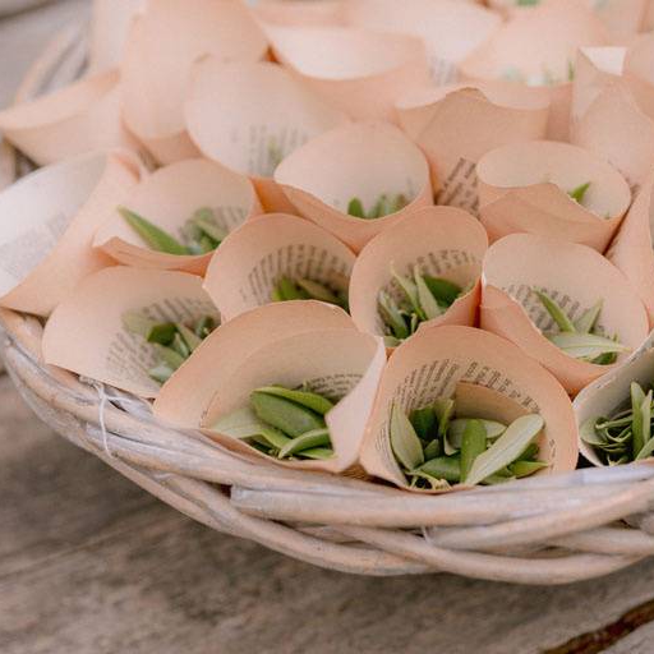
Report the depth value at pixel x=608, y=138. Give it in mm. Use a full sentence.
From the viewpoint of this photo, pixel x=608, y=138 is 543 millimetres away.
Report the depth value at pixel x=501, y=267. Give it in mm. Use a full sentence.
From the viewpoint of this photo, pixel x=501, y=267 is 520 millimetres away.
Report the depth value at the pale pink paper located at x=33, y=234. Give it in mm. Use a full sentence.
From the viewpoint of this photo, the pale pink paper located at x=33, y=234 is 581 millimetres away.
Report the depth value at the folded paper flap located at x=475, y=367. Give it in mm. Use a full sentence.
From the viewpoint of this photo, the folded paper flap located at x=475, y=367 is 508 millimetres away.
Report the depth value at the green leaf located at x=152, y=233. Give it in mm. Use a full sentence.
From the viewpoint of this photo, the green leaf located at x=152, y=233 is 572 millimetres away.
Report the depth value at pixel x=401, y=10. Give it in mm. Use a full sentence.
From the viewpoint of this photo, pixel x=401, y=10 is 634 millimetres away.
